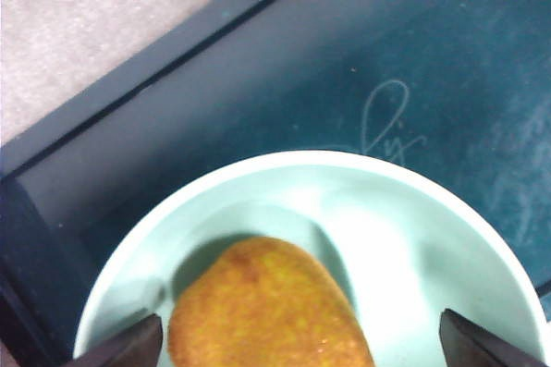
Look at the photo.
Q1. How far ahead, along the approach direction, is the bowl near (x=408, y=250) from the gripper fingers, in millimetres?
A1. 27

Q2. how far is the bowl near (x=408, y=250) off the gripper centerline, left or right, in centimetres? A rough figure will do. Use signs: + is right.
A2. 4

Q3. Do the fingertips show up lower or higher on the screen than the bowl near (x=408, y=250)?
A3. lower

